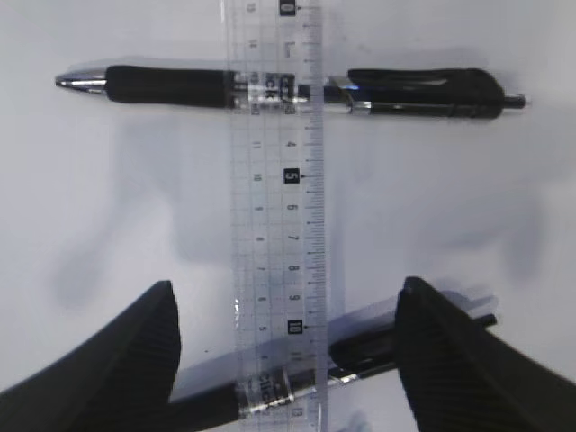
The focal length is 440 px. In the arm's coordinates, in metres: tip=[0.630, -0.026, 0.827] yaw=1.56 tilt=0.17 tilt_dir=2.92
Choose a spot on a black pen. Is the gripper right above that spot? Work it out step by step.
Black pen: at (469, 94)
Going straight down, the gripper lands at: (281, 254)
Error right in the image ≈ 0.060 m
Error up in the image ≈ 0.052 m
Image right, in the arm's axes = (cos(yaw), sin(yaw)) = (cos(1.56), sin(1.56)) = (0.011, 1.000)
Image up, in the arm's axes = (-sin(yaw), cos(yaw)) = (-1.000, 0.011)
Move = error right × image right + error up × image up = 0.060 × (0.011, 1.000) + 0.052 × (-1.000, 0.011) = (-0.051, 0.061) m
New position = tip + move = (0.630, -0.026) + (-0.051, 0.061) = (0.579, 0.035) m
Length of the move = √((-0.051)² + 0.061²) = 0.080 m
Lined up (within 0.02 m)? 0.080 ≥ 0.02, so no
